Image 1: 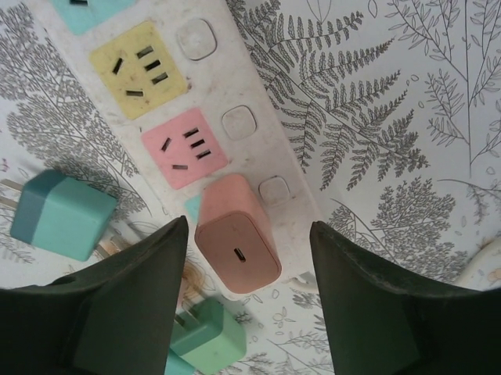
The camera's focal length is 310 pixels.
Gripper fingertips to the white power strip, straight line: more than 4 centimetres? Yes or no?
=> Yes
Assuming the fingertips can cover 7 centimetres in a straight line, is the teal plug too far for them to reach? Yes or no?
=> Yes
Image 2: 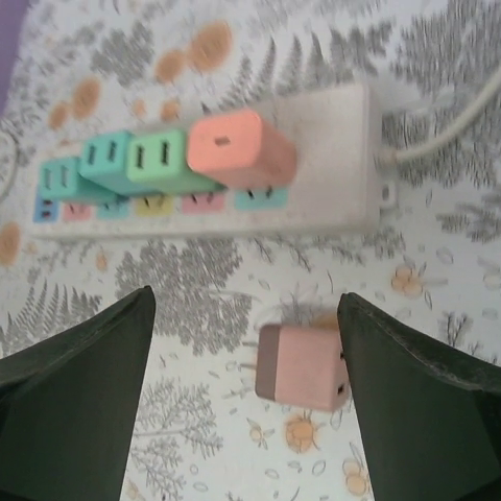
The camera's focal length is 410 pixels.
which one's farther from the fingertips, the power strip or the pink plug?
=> power strip
